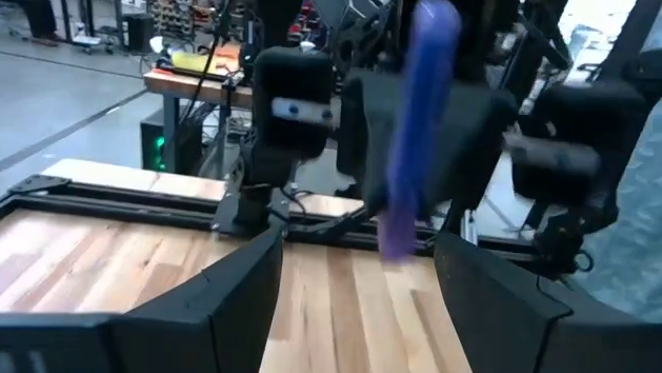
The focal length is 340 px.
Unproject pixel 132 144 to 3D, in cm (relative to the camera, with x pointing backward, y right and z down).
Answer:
(-281.2, -163.7, -34.2)

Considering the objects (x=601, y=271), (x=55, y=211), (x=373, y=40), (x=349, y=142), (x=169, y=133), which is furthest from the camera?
(x=601, y=271)

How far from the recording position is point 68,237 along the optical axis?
519 mm

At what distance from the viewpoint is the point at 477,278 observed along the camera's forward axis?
82mm

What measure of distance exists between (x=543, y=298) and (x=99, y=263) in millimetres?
565

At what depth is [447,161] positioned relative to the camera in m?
0.13

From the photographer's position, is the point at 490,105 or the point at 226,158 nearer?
the point at 490,105

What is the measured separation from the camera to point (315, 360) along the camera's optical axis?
40.9 centimetres

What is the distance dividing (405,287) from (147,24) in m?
5.71

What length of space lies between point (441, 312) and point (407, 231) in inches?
18.53

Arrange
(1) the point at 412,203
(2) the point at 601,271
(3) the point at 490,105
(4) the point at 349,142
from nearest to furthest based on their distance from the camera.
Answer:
(1) the point at 412,203 → (3) the point at 490,105 → (4) the point at 349,142 → (2) the point at 601,271

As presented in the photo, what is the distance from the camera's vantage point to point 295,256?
0.58m

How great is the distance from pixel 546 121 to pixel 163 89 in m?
1.70

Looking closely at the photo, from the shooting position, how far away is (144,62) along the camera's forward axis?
5.06m

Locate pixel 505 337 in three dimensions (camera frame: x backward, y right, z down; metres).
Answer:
(-0.072, 0.037, 0.032)

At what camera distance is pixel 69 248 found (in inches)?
19.67

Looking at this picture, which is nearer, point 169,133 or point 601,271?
point 169,133

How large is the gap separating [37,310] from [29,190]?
0.896ft

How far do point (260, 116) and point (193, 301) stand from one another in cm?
15.1

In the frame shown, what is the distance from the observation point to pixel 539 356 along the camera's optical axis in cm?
6.2

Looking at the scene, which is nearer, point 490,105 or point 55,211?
point 490,105

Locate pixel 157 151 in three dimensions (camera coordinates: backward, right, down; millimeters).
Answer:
(-1971, -1001, -203)

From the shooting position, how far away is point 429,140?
0.325 feet
